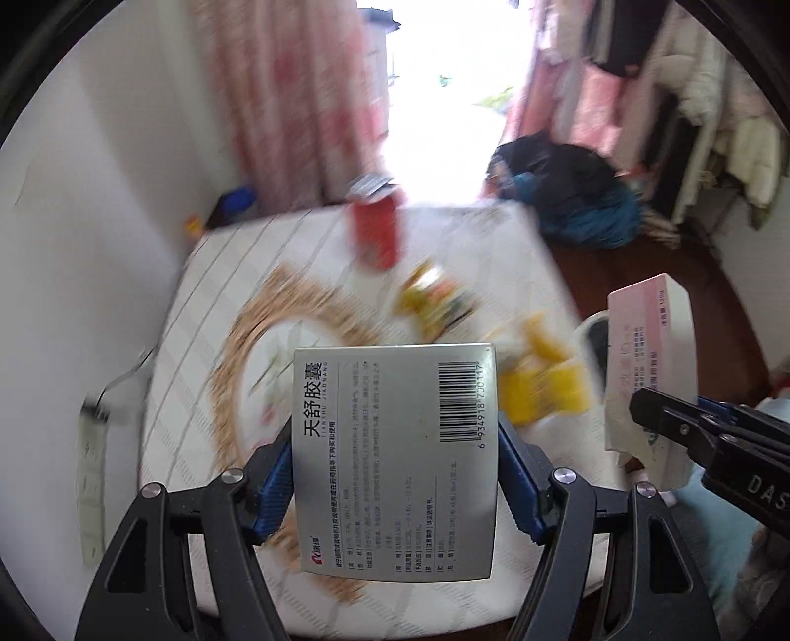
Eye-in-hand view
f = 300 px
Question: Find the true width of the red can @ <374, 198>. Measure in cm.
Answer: I'd estimate 5.4 centimetres.

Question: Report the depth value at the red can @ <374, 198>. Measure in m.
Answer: About 0.296 metres from the camera.

